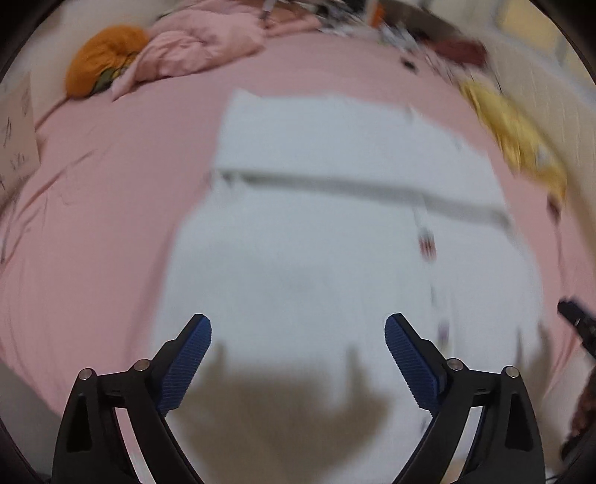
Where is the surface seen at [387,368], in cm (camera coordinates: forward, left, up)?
(16.0, -7.3, -9.4)

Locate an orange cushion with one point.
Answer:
(100, 60)

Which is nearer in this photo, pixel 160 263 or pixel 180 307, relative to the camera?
pixel 180 307

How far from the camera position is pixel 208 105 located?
322 mm

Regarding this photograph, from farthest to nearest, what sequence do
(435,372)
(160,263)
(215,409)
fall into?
(160,263), (215,409), (435,372)

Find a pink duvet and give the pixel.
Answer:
[197,48]

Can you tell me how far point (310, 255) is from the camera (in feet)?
0.652

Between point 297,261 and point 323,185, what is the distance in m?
0.095

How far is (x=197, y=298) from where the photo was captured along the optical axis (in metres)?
0.163

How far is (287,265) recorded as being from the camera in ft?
0.630

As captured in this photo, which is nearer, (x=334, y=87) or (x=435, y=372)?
(x=435, y=372)

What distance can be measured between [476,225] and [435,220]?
8.3cm

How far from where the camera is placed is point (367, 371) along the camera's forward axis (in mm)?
159

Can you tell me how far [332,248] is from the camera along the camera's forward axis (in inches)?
8.07

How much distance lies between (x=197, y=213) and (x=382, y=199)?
192 millimetres

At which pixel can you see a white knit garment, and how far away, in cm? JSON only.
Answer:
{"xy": [317, 238], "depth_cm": 20.8}

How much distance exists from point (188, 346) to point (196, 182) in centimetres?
20.8

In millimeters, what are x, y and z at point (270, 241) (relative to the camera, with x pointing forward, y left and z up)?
(200, 23, 10)

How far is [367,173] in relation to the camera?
0.824 ft

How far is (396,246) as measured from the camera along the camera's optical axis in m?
0.213
